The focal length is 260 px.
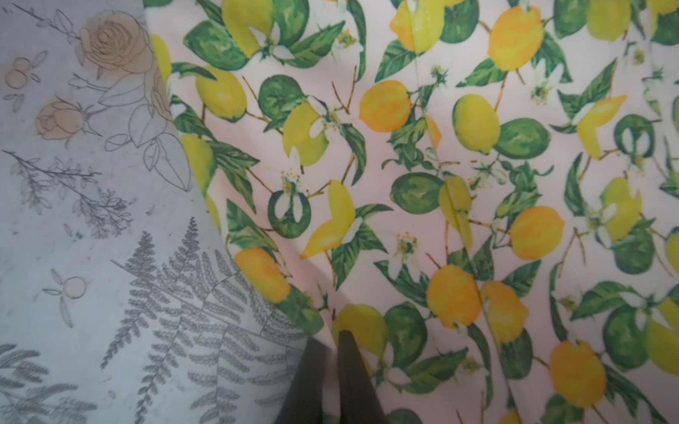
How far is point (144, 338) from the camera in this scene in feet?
0.328

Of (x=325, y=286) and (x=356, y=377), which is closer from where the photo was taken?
(x=356, y=377)

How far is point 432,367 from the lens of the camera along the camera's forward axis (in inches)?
4.20

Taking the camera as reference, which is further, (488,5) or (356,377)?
(488,5)

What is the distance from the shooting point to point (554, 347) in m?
0.114

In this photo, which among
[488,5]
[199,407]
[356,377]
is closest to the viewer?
[356,377]

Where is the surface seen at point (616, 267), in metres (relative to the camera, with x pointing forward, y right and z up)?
(0.120, 0.125, -0.023)

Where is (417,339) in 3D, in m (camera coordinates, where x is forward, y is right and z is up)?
(0.107, 0.032, -0.048)

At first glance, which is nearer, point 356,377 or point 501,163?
point 356,377

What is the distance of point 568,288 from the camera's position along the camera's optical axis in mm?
118

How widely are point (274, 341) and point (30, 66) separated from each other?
0.153 meters

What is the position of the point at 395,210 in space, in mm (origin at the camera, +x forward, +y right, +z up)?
(113, 24, 1)

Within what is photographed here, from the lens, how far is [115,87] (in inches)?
4.23

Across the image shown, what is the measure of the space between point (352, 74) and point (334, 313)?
9.8 cm

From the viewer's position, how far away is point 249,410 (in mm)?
101

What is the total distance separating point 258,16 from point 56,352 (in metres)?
0.152

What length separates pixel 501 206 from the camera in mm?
117

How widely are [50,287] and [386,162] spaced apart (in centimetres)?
14.5

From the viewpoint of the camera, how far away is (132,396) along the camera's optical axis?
0.322 feet

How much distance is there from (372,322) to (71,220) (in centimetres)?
12.9

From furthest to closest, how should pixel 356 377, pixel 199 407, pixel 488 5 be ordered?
pixel 488 5
pixel 199 407
pixel 356 377

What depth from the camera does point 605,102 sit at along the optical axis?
12.6cm

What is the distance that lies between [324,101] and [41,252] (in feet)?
0.427
